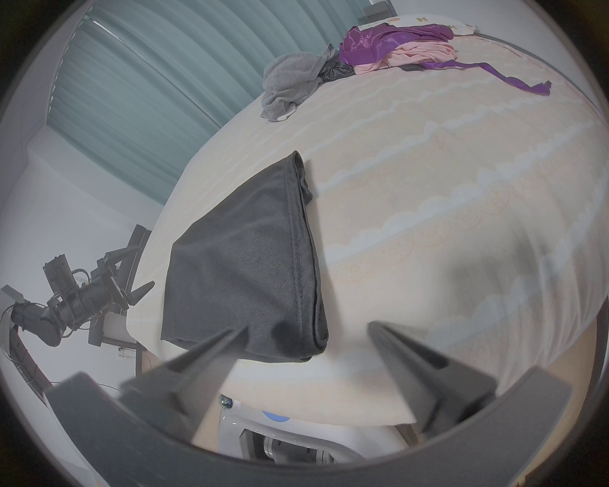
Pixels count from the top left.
camera depth of the spot at (325, 170) - 17 cm
camera range to the spot at (357, 209) - 13 cm
closer to camera (the spot at (270, 223) vs the spot at (160, 183)) - The spot at (270, 223)
